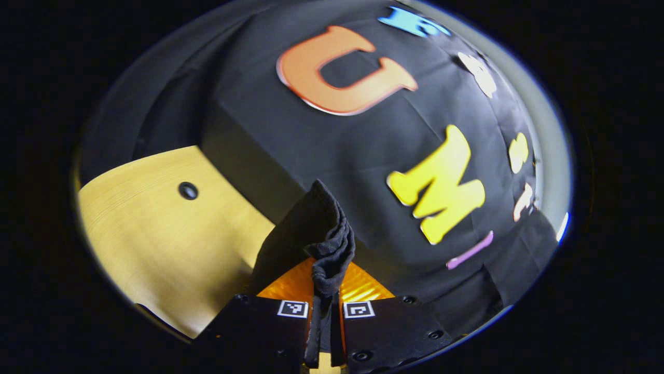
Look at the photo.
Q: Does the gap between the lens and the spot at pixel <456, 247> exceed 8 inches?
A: yes
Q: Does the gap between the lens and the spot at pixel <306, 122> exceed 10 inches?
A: yes
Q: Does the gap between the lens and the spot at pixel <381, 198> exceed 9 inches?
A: yes
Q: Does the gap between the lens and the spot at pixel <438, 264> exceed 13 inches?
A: yes
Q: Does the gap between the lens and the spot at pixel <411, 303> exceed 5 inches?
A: no
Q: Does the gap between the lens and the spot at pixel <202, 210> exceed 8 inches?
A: yes
